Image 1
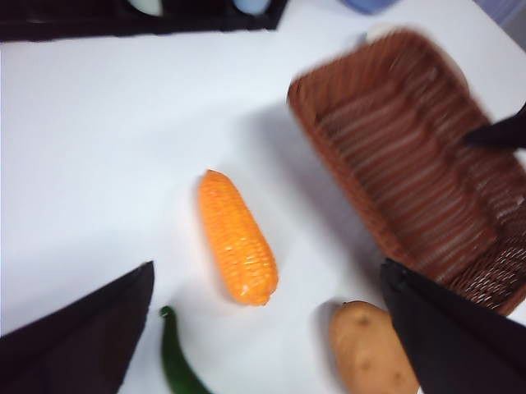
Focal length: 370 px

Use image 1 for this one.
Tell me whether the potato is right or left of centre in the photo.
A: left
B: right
B
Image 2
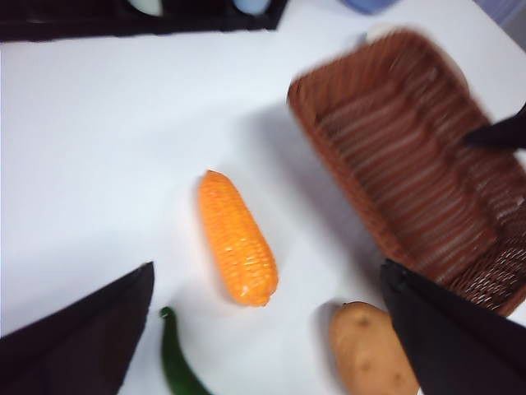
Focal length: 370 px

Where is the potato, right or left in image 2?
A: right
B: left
A
